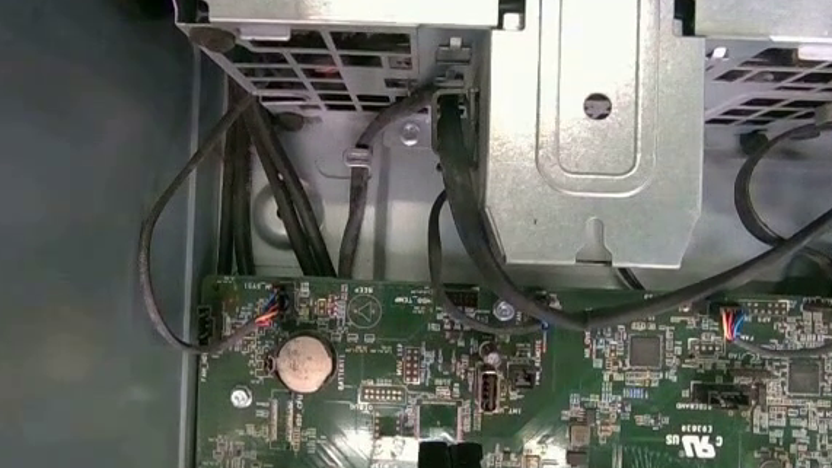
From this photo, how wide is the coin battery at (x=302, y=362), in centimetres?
2.1
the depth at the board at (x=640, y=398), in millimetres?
209
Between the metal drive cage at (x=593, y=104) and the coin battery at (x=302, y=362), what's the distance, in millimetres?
132
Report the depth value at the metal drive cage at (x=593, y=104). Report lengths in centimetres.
13.0
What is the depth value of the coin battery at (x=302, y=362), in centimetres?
20.4
